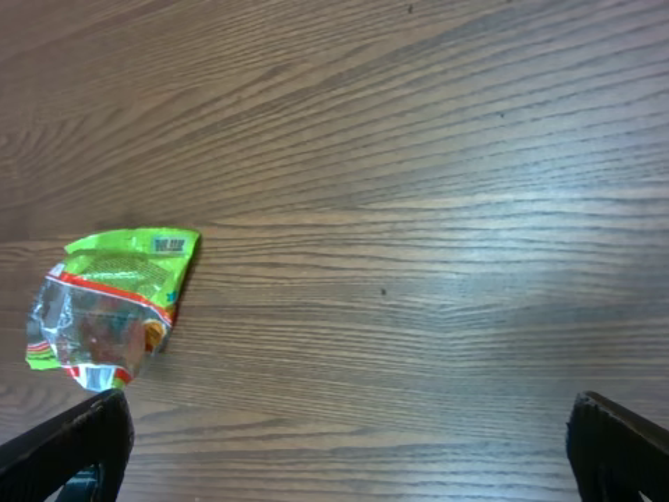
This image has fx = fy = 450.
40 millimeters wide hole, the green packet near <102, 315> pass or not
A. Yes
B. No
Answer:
B
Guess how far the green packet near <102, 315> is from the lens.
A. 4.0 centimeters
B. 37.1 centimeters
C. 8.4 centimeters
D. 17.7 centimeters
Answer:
B
